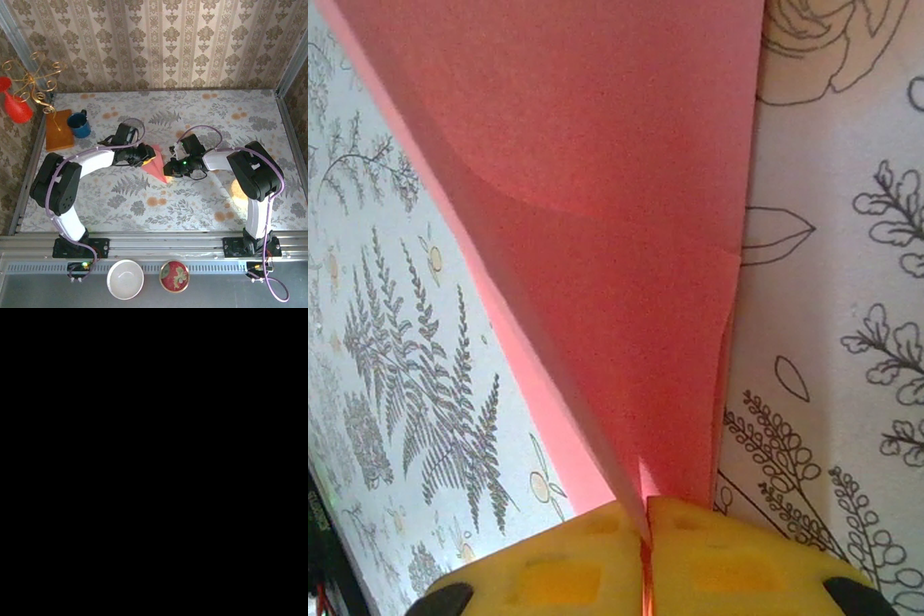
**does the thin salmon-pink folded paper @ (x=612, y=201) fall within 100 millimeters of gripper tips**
yes

